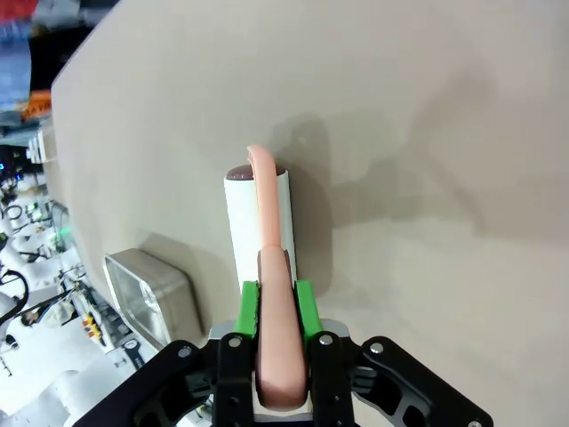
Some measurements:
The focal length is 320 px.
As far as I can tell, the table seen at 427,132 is 0.161 m from the camera.
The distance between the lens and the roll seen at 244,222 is 0.213 m.
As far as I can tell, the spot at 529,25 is 0.104 m from the camera.
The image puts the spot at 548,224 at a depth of 0.129 m.
